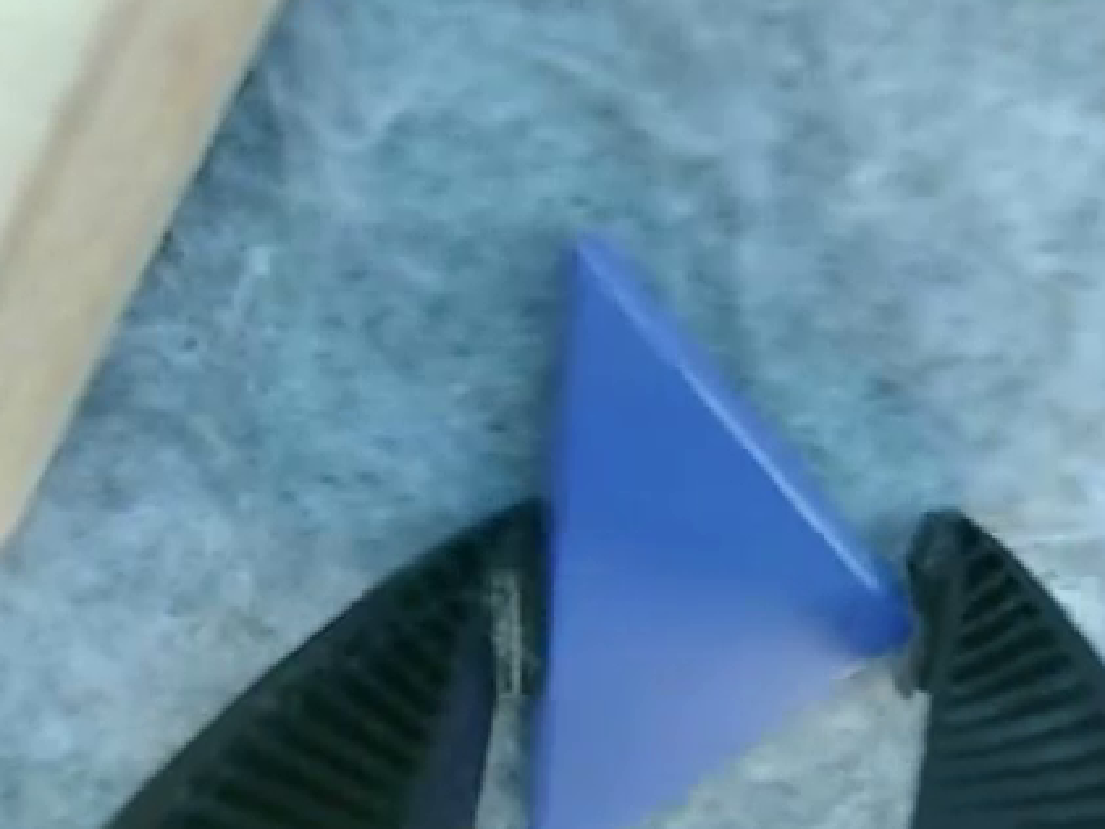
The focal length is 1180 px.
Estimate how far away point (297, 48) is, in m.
0.099
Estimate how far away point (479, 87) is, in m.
0.099
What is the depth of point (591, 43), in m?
0.098
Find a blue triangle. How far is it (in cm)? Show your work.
Position in the image: (654, 481)
Endpoints: (546, 559), (894, 576)
Span in pixels = sqrt((894 - 546)**2 + (576 - 559)**2) = 348 px
Physical span ~ 3.1 cm
Distance from the camera = focal length * physical span / span in pixels = 1180 * 3.1 / 348 = 10.5 cm
